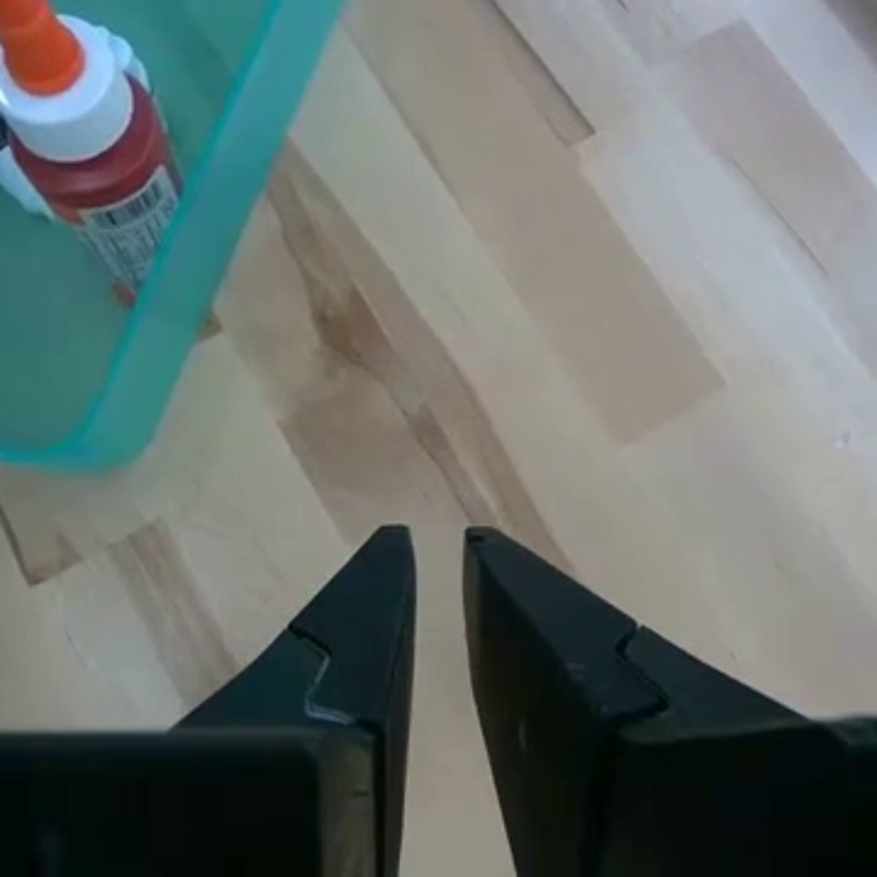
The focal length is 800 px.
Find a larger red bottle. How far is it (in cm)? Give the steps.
Position in the image: (91, 137)
Edges: (27, 171), (145, 89)
Span in the image = √((145 - 27)² + (171 - 89)²) = 144 px
Actual span ≈ 3.2 cm
Distance from the camera = focal length · actual span / span in the image = 800 · 3.2 / 144 = 17.8 cm
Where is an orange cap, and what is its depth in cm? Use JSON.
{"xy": [42, 47], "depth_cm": 15.8}
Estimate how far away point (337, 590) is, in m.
0.086
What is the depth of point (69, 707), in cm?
22.8
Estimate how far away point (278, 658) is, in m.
0.070
